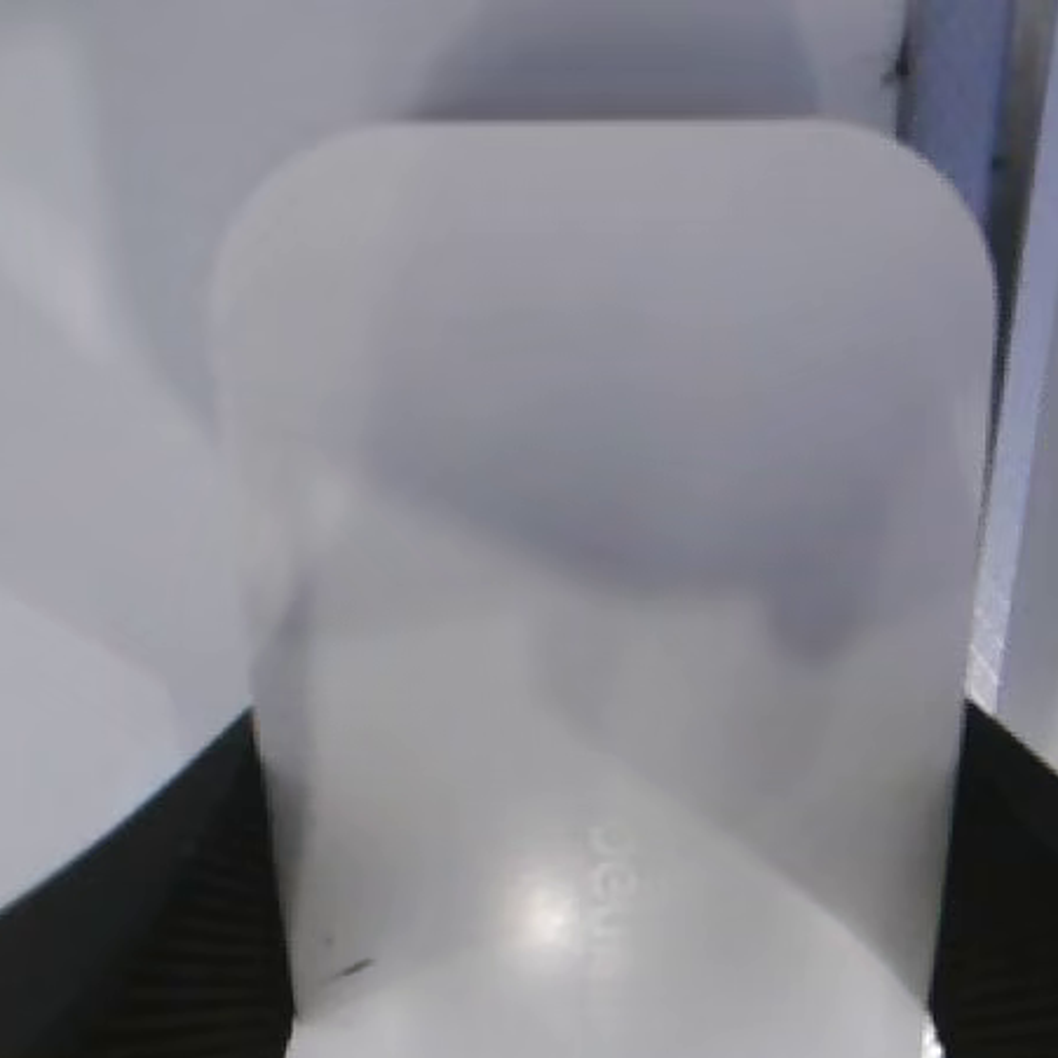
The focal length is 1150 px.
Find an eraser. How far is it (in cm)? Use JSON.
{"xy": [606, 470], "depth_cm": 8.9}
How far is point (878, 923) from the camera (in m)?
0.10
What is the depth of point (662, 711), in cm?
9.4
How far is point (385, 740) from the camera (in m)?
0.10
